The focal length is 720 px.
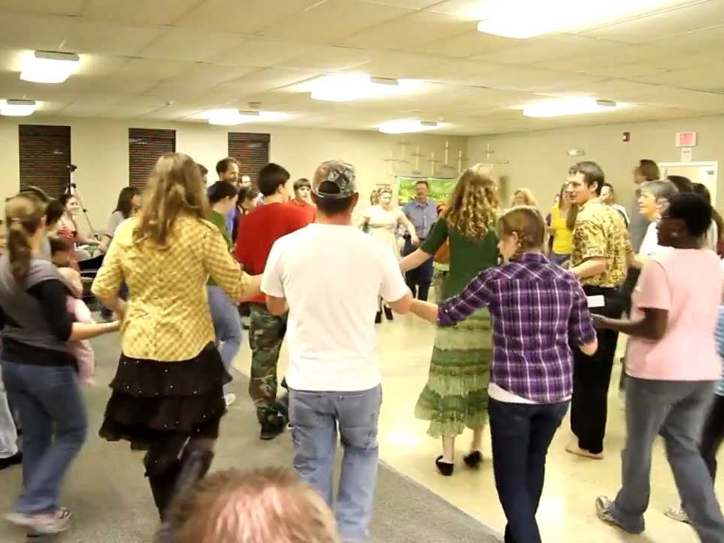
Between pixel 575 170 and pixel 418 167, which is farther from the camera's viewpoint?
pixel 418 167

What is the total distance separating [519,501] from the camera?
2.68m

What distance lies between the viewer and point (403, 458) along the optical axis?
3972 mm

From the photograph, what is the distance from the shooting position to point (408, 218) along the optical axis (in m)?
9.54

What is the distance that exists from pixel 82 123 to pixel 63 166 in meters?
0.73

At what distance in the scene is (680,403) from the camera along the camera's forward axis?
9.15ft

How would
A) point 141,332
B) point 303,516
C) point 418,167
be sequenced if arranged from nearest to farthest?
point 303,516
point 141,332
point 418,167

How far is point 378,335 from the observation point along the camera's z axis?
722cm

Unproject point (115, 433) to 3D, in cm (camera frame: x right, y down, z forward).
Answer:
(-88, 58, 253)

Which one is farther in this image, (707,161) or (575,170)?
(707,161)

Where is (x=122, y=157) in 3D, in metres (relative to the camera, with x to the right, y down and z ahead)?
(-3.84, -1.82, 11.38)

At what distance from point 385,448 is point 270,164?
5.81ft

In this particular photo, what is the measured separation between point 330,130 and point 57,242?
10189 mm

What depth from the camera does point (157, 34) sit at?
16.0 feet

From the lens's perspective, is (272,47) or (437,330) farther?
(272,47)

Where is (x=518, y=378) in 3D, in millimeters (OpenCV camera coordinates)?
(547, 374, 2564)

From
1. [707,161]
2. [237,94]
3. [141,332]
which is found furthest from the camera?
[707,161]

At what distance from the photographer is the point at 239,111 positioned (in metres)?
9.99

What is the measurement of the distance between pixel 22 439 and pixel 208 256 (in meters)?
1.19

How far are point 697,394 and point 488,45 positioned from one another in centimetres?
327

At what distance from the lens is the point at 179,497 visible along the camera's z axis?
80 centimetres

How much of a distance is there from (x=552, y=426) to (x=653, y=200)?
184 centimetres

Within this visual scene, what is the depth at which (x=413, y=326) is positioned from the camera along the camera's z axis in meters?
7.88
